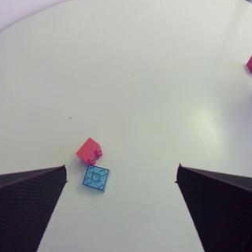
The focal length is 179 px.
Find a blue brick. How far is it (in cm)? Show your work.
Location: (95, 179)
Endpoints: (93, 187), (99, 166)
Size in the image = sqrt((99 - 93)^2 + (187 - 166)^2) = 22 px
Physical size: about 3.0 cm
Distance = focal length * physical size / size in the image = 179 * 3.0 / 22 = 24.4 cm
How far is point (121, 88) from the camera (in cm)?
32.7
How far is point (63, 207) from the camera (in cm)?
23.8
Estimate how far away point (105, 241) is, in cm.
21.5
